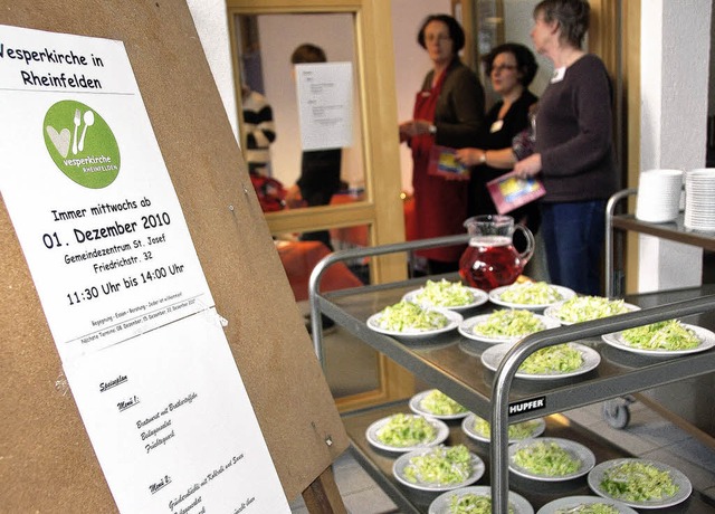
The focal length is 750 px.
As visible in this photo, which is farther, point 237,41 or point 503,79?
point 503,79

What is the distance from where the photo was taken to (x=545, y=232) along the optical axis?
3.14 m

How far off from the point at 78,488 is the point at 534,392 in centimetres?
66

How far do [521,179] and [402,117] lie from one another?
199cm

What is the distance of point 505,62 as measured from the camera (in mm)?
3510

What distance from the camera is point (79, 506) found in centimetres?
80

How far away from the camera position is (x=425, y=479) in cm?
170

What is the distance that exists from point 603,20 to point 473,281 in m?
1.89

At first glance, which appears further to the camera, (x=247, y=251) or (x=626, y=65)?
(x=626, y=65)

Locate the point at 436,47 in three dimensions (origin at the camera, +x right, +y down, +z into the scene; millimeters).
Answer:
(382, -1016, 3635)

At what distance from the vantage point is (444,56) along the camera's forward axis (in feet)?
12.0

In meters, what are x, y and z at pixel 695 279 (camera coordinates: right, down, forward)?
(1.46, 0.10, 3.24)

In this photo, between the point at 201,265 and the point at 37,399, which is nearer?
the point at 37,399

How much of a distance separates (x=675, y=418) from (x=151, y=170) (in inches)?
73.1

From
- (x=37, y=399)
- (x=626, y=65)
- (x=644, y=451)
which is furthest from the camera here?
(x=626, y=65)

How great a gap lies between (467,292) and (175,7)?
2.98 feet

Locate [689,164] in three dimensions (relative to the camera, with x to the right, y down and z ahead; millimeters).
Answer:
(1411, -391, 3180)

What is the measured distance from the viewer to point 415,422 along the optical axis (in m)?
1.96

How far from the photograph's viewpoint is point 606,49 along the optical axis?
3221mm

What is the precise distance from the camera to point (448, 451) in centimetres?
178

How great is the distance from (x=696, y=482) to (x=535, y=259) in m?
1.70

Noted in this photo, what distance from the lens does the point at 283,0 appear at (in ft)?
8.80

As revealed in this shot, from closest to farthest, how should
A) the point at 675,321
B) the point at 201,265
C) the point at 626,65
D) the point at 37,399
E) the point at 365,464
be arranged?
the point at 37,399, the point at 201,265, the point at 675,321, the point at 365,464, the point at 626,65
